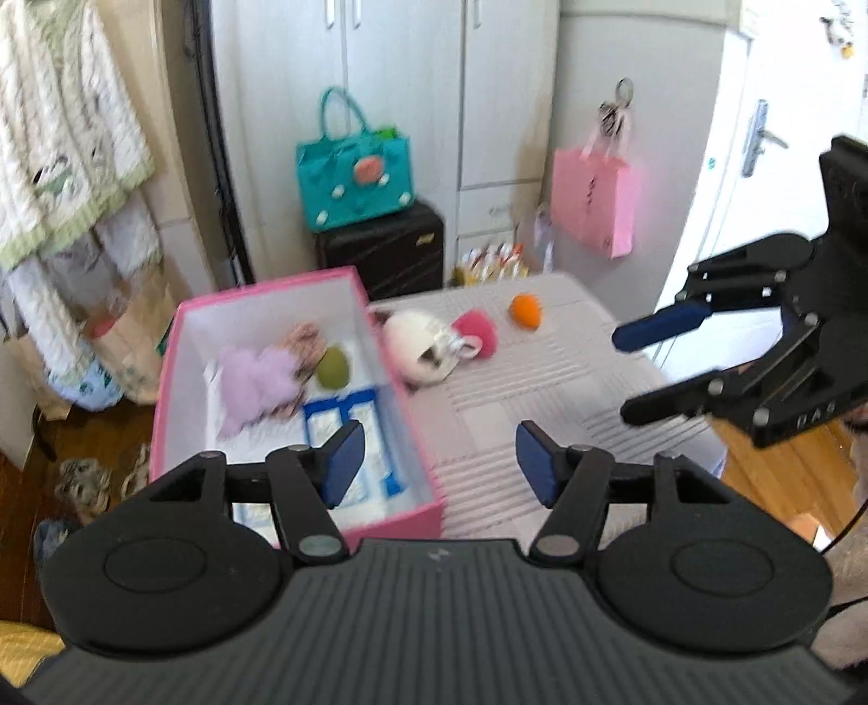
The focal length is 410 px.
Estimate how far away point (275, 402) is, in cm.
35.6
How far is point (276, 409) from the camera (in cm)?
37.7
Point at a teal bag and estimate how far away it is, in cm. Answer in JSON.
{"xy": [357, 177], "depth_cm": 89.0}
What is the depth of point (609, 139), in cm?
92.9
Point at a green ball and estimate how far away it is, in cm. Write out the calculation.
Position in the image: (332, 370)
Edge pixels: (333, 346), (333, 390)
Apparent size = 390 - 346 = 44 px
True size: about 4.6 cm
Distance from the camera = focal length * true size / apparent size = 410 * 4.6 / 44 = 42.9 cm
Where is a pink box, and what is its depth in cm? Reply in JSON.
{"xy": [251, 316], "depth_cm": 40.1}
